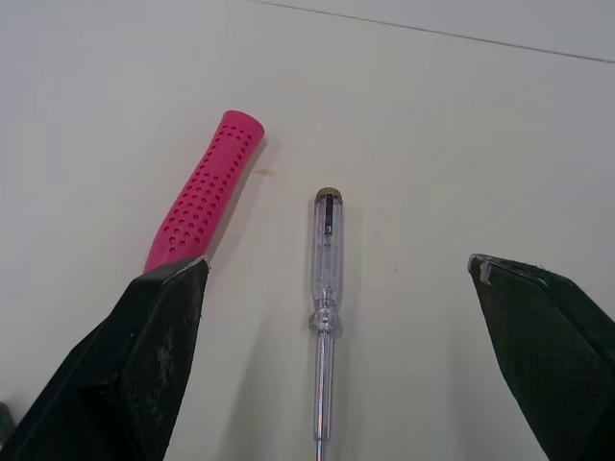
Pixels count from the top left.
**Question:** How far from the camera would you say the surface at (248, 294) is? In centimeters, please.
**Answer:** About 16.7cm.

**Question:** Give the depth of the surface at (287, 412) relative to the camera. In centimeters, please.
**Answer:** Roughly 14.1cm from the viewpoint.

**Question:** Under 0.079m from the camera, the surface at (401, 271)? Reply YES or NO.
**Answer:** NO

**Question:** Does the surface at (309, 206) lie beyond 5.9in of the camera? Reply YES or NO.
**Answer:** YES

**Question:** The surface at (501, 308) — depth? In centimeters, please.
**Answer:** The camera is 8.7cm from the surface at (501, 308).

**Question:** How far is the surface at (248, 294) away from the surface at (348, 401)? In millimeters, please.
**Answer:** The distance is about 61mm.

